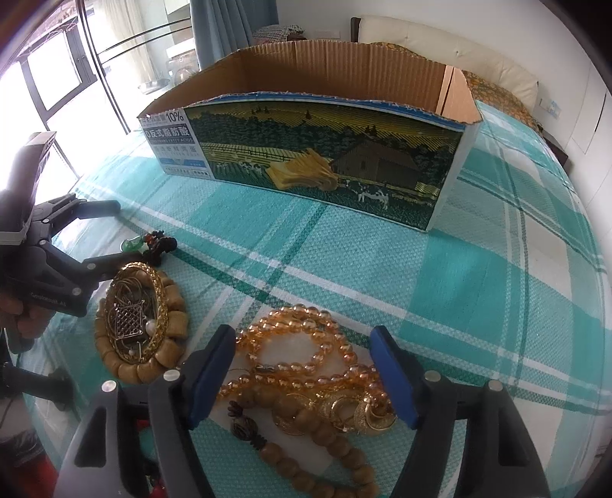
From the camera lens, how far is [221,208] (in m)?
0.180

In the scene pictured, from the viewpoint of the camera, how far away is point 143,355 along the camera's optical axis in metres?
0.112

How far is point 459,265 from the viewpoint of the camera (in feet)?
0.443

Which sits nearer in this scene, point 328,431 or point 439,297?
point 328,431

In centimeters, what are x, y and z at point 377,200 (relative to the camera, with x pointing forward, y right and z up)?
(14.7, 5.1, 4.3)

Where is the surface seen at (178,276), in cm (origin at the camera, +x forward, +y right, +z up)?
(15.1, -8.8, -0.8)

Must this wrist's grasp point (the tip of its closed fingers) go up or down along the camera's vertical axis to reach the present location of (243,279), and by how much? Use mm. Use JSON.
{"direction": "up", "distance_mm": 27}

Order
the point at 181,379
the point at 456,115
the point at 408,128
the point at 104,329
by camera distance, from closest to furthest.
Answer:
the point at 181,379 < the point at 408,128 < the point at 104,329 < the point at 456,115

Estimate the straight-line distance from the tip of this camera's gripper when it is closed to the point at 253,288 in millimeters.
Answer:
39

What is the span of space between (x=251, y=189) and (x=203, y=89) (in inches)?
7.29

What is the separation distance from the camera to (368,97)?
237 millimetres

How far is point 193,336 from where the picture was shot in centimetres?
12.8

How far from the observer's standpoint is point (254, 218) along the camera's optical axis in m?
0.170

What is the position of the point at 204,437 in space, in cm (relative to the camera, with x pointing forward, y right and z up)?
(9.6, -5.4, -9.5)

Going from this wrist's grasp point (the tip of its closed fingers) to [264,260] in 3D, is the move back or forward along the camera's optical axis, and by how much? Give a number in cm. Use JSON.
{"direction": "forward", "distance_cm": 2.1}

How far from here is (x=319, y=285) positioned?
0.138m

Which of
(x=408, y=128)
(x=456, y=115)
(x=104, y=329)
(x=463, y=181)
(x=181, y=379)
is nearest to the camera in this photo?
(x=181, y=379)

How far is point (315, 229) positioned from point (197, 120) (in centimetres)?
12.3

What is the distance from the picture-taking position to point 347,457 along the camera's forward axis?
8.2 cm

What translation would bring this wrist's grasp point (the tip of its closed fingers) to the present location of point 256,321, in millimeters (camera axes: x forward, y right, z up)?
(1, -27, 4)

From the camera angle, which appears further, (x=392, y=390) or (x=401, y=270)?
(x=401, y=270)

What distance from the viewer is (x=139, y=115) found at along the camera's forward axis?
15.9 cm

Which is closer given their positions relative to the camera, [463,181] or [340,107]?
[340,107]

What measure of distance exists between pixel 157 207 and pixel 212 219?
0.074 m

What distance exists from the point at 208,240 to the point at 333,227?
0.299ft

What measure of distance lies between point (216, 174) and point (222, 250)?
8.2 centimetres

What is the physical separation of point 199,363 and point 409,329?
107 millimetres
